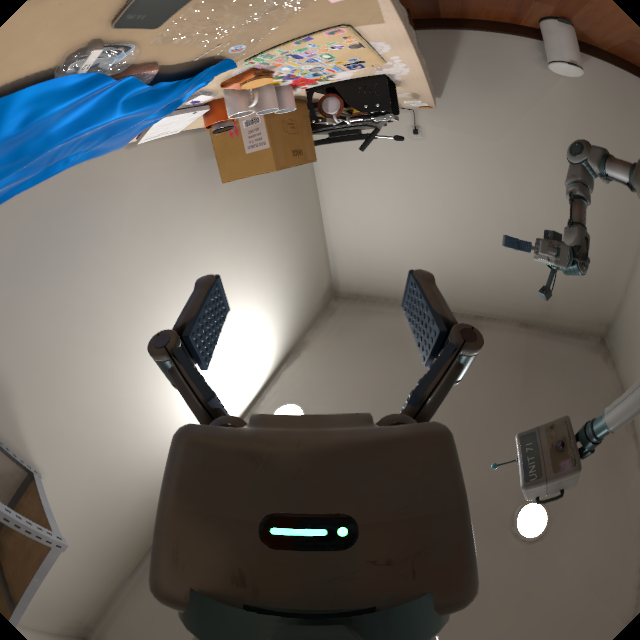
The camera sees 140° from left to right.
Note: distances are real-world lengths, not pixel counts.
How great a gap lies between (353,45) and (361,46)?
0.85 inches

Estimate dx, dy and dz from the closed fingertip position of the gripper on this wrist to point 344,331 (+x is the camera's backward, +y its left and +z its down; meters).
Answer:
(-2.080, -0.211, 0.114)

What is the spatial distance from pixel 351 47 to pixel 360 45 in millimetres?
22

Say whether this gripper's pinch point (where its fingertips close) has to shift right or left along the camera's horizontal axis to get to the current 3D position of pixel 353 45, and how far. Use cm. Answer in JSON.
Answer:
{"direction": "right", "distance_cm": 7.7}

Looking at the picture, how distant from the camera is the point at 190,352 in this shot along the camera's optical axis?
10.8 cm

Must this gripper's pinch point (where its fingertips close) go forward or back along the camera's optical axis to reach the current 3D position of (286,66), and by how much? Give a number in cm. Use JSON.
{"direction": "forward", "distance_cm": 30.1}

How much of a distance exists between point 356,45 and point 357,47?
0.050 feet

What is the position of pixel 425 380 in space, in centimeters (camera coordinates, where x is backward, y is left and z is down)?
(-7.9, -3.4, 2.0)

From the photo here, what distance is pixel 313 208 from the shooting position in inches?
80.47

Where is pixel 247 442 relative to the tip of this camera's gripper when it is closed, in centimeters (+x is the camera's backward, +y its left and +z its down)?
(8.3, 1.3, 4.4)

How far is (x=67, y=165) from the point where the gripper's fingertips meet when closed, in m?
0.74

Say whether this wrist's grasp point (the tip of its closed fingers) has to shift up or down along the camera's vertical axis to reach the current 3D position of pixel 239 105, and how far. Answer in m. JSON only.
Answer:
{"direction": "up", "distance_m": 0.593}

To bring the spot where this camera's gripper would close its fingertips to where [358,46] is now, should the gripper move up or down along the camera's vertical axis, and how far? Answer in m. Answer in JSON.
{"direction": "up", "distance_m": 0.594}

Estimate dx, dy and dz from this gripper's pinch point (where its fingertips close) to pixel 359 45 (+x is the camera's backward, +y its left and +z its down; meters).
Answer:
(-0.207, -0.090, -0.590)

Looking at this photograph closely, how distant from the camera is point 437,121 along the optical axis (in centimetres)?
130.8

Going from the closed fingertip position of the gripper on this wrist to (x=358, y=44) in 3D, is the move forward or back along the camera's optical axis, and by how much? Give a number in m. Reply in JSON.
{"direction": "forward", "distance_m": 0.202}

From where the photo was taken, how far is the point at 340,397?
1677 millimetres

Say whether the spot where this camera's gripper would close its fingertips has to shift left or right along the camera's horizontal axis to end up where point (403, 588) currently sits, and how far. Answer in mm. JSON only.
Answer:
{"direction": "right", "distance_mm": 18}

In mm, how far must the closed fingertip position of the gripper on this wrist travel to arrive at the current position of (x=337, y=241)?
2272

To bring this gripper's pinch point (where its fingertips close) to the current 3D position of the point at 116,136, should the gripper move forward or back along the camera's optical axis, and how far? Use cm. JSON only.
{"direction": "forward", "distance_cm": 25.3}
